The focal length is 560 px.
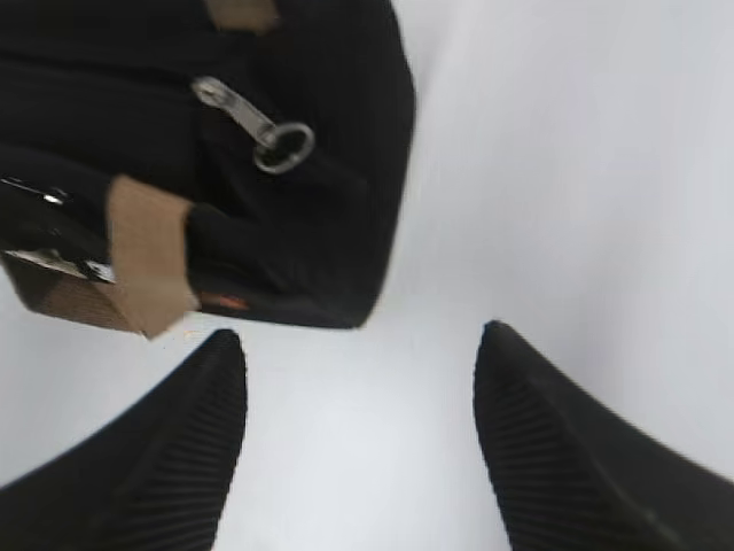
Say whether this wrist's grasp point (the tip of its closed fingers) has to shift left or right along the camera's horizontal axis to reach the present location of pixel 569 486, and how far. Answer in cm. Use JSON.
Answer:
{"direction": "right", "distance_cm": 2.7}

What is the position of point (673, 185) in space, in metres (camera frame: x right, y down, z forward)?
(0.188, -0.043, 0.350)

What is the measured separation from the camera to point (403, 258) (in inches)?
14.04

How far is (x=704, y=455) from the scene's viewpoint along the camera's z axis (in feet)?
1.07

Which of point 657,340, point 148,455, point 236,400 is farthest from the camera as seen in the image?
point 657,340

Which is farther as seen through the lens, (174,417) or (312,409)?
(312,409)

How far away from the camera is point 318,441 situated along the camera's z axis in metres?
0.34

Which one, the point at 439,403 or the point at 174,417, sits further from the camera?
the point at 439,403

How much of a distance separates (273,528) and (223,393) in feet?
0.91

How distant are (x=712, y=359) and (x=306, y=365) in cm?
24.1

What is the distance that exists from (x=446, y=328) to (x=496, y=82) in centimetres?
16.5

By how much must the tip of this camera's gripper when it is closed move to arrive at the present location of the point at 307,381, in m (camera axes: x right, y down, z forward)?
(-0.037, 0.054, 0.229)

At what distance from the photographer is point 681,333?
33.6 centimetres

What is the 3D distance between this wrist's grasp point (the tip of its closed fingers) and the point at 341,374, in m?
0.23

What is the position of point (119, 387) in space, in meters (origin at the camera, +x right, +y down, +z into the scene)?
(-0.159, 0.084, 0.360)

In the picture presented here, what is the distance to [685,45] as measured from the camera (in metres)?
0.36

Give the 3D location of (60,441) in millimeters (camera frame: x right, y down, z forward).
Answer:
(-196, 118, 359)

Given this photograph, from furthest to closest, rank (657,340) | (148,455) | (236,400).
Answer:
(657,340) → (236,400) → (148,455)

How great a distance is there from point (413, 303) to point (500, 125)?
12.8 centimetres

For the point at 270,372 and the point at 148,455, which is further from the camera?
the point at 270,372

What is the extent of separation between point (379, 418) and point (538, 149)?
0.20 m

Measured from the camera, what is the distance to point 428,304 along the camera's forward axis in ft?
1.15

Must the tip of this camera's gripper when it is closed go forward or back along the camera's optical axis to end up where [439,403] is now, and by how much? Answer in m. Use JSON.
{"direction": "forward", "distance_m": 0.221}

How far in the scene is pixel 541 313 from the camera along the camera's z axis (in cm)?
34.4

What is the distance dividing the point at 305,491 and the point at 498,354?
0.28m

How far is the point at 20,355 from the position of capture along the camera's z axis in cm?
36.9

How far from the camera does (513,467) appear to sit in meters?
0.10
